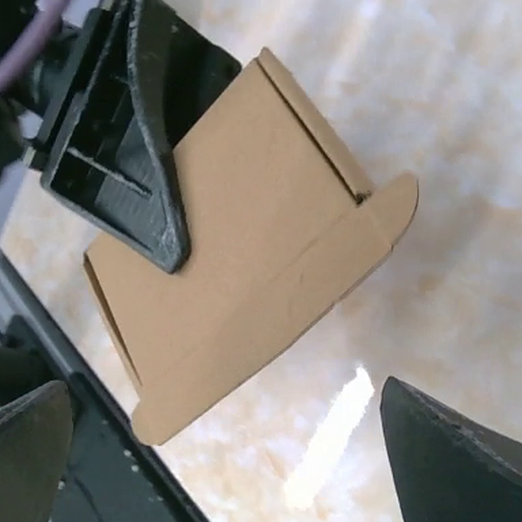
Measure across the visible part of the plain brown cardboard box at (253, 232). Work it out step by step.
True size ≈ 13.2 cm
Edges: (129, 374), (337, 137)
Size in pixels = √((337 - 129)² + (374 - 137)²) = 315 px
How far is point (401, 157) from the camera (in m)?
0.322
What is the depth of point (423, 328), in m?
0.291
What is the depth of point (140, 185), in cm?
23.4
